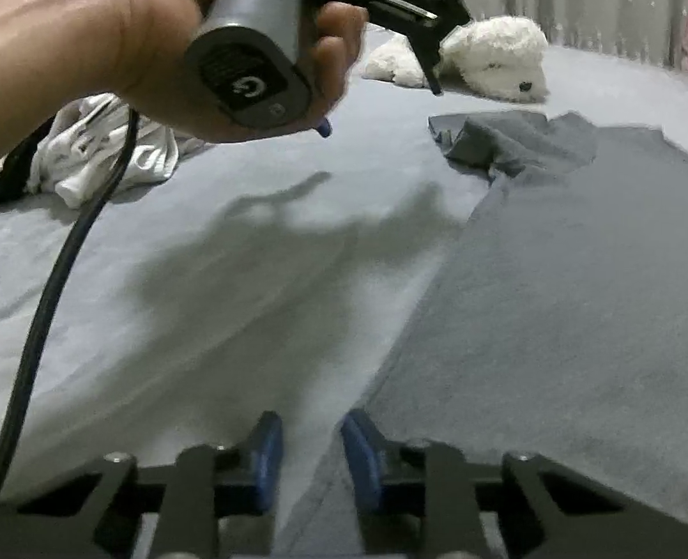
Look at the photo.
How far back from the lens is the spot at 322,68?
Roughly 6.1 in.
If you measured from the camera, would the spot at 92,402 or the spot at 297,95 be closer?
Looks like the spot at 297,95.
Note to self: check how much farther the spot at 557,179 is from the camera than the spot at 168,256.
Just about 2.6 in.
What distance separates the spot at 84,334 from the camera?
8.2 in from the camera.
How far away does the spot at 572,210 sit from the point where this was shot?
That's 11.7 in.
